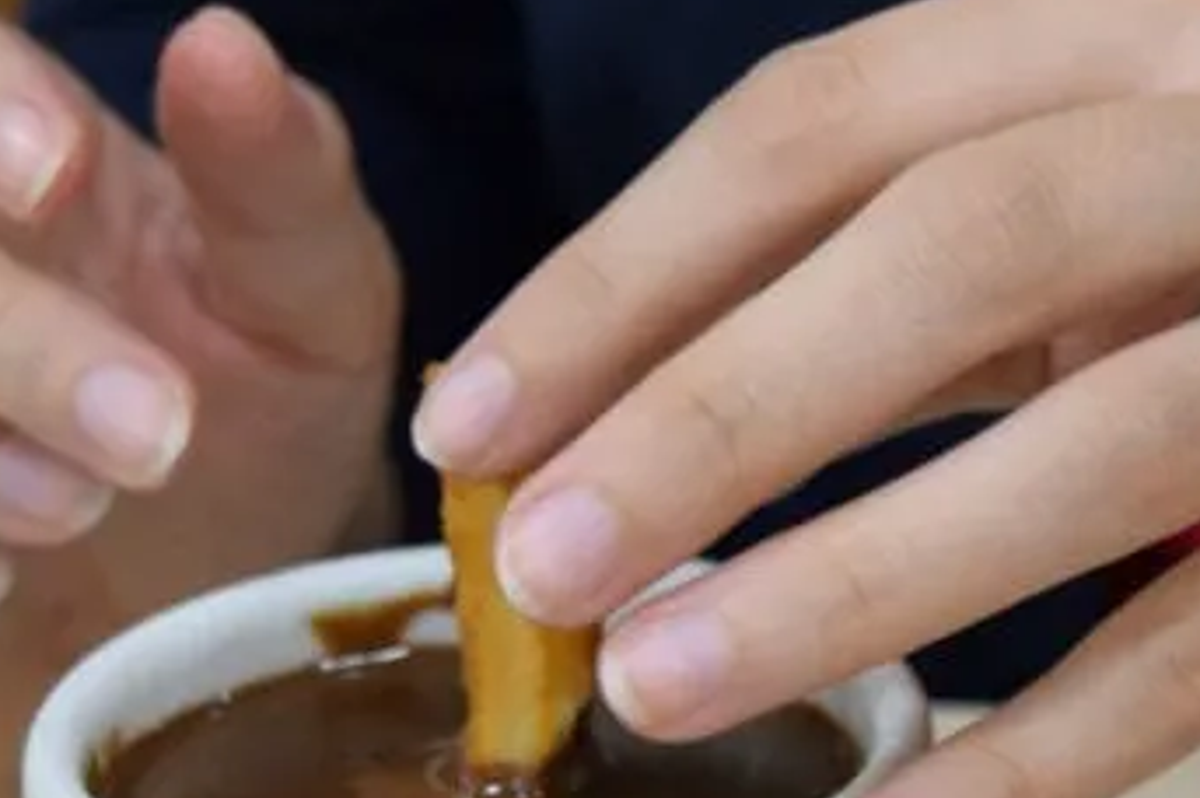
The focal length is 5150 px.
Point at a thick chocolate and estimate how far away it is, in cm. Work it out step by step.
Location: (411, 789)
Opposite edges: (92, 768), (837, 789)
Apparent span = sqrt((837 - 92)**2 + (789 - 768)**2) = 745 px
Real span ~ 7.5 cm
Distance from the camera = focal length * real span / apparent span = 5150 * 7.5 / 745 = 51.8 cm
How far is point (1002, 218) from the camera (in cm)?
51.1
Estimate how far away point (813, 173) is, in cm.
52.4
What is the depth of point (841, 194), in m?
0.527
